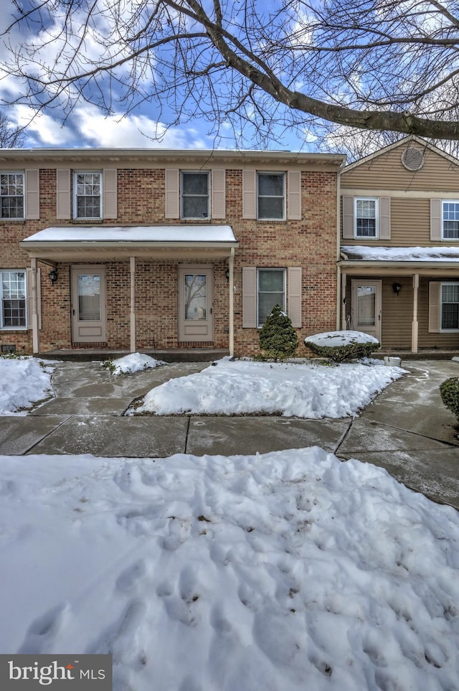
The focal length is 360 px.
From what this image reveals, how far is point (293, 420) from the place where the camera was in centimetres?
488

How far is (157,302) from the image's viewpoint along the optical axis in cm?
1050

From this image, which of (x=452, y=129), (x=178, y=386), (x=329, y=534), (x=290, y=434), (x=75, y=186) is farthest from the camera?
(x=75, y=186)

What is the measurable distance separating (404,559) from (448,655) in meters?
0.52

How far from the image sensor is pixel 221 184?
10469mm

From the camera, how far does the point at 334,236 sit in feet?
35.4

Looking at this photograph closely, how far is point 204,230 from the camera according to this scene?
32.7 ft

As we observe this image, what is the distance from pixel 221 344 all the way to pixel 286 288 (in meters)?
2.53

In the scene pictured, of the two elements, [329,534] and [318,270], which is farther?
[318,270]

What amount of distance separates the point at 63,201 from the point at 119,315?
3560 millimetres

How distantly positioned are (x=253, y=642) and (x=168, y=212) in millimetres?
10401

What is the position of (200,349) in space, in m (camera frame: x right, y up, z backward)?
(-0.82, -0.10, -10.28)

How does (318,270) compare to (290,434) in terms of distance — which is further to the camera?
(318,270)

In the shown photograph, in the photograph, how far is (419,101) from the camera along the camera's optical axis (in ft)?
15.2

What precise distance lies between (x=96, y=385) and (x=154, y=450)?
3.25 metres

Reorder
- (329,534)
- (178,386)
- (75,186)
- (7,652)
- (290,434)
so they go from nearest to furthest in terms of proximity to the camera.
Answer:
(7,652)
(329,534)
(290,434)
(178,386)
(75,186)

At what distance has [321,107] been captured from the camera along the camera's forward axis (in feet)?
12.4

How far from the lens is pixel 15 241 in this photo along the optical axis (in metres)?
10.4

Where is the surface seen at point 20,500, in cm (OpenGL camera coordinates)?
(-144, -106, -250)

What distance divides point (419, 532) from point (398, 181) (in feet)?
40.6

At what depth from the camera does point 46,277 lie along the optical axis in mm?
10523

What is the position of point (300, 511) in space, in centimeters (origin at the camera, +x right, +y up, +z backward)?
(49, -115, -252)
